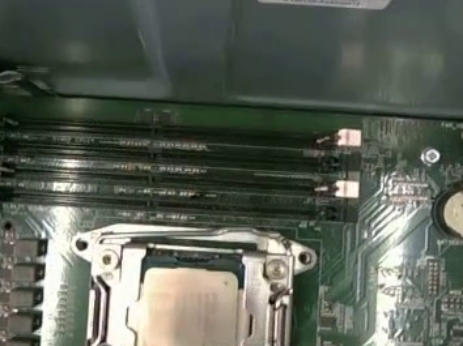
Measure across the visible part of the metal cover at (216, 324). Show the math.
Physical span ≈ 8.2 cm
Opposite edges: (89, 318), (290, 328)
Span in pixels = √((290 - 89)² + (328 - 318)²) = 201 px
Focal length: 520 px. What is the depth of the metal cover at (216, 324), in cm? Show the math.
Depth = focal length × physical span / span in pixels = 520 × 8.2 / 201 = 21.2 cm
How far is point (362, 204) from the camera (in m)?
0.221
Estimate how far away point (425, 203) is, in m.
0.221
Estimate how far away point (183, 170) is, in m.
0.219
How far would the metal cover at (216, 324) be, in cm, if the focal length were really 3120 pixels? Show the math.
Depth = focal length × physical span / span in pixels = 3120 × 8.2 / 201 = 127.3 cm
